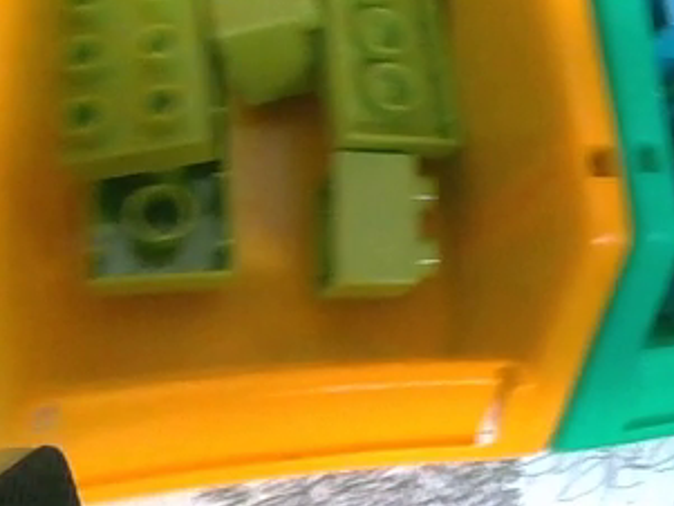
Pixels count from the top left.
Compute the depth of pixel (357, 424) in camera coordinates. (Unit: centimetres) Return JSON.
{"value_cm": 18.9}
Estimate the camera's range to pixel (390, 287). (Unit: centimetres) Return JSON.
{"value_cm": 20.7}
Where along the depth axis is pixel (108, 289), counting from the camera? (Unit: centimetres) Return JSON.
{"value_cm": 20.1}
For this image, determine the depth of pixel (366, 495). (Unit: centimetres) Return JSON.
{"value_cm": 22.4}
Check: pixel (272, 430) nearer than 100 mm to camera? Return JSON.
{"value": false}
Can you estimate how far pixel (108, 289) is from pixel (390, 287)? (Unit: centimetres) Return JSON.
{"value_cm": 6.2}
